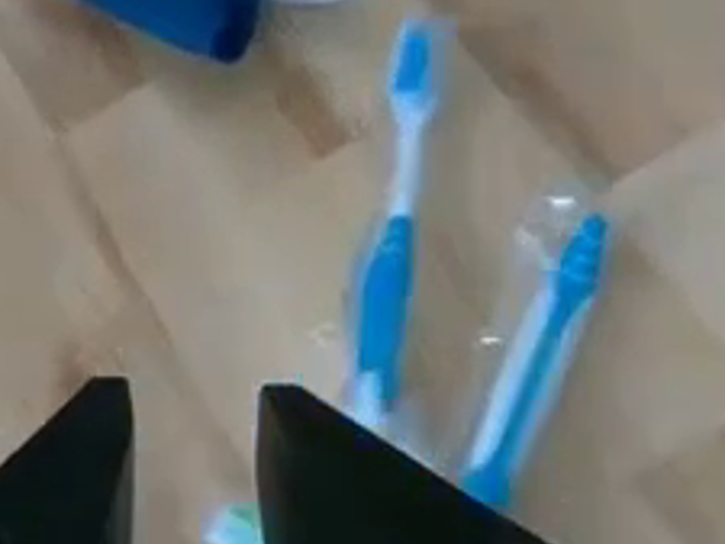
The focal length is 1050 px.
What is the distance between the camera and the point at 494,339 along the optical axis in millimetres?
305

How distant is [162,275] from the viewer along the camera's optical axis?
1.085 ft

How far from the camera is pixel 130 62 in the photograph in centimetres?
36.7

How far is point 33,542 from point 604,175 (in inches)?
10.65

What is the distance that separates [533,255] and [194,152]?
113 millimetres

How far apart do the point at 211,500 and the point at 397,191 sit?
107mm

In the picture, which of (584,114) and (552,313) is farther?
(584,114)

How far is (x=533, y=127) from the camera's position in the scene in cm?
33.0

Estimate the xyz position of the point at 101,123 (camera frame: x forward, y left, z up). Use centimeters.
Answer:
(35.9, 9.2, 5.2)

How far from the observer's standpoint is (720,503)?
27.8 centimetres

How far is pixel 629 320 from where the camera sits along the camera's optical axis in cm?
30.1

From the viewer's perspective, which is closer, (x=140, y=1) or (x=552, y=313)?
(x=552, y=313)

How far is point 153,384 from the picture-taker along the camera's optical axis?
0.315m

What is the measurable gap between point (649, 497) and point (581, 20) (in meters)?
0.145

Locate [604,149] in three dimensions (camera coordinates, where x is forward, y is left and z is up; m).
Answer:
(0.323, -0.066, 0.035)

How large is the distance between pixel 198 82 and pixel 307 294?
9.1cm

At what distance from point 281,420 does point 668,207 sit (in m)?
0.233

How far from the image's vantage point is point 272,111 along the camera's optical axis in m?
0.348

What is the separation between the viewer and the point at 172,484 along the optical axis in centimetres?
30.1

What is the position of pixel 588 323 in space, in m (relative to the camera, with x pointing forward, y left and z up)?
(0.302, -0.057, -0.014)
